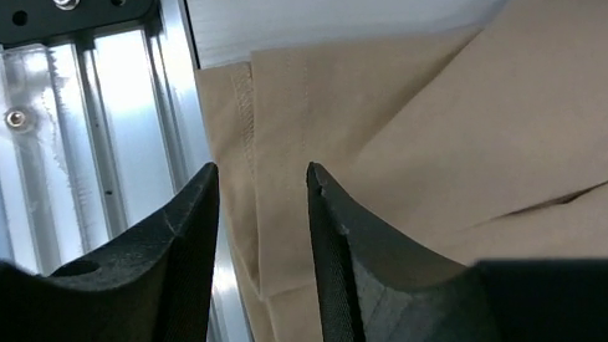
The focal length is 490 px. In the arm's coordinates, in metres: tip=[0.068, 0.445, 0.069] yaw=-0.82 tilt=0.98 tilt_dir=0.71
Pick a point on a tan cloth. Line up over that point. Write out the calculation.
Tan cloth: pixel (511, 139)
Spot straight below the gripper: (254, 173)
Error right in the image ≈ 0.111 m
Error up in the image ≈ 0.014 m
Image right, in the arm's axes = (cos(yaw), sin(yaw)) = (cos(-0.82), sin(-0.82)) = (0.682, -0.731)
Image up, in the arm's axes = (-sin(yaw), cos(yaw)) = (0.731, 0.682)
Move = error right × image right + error up × image up = 0.111 × (0.682, -0.731) + 0.014 × (0.731, 0.682) = (0.086, -0.072) m
Goal = tip + move = (0.068, 0.445) + (0.086, -0.072) = (0.154, 0.373) m
Distance to move = √(0.086² + (-0.072)²) = 0.112 m
Already lined up (within 0.02 m)? 0.112 ≥ 0.02, so no
